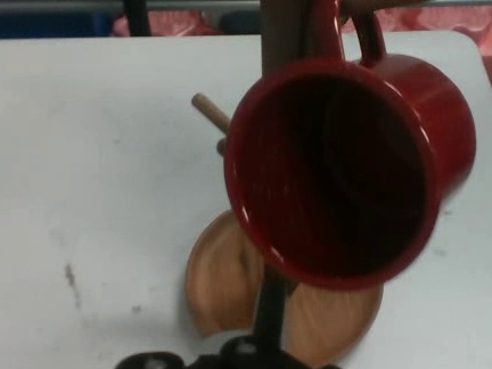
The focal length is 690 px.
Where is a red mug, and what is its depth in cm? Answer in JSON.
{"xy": [347, 153], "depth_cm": 37.4}
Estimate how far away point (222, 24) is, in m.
1.05
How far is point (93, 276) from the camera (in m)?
0.54
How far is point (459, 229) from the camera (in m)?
0.58
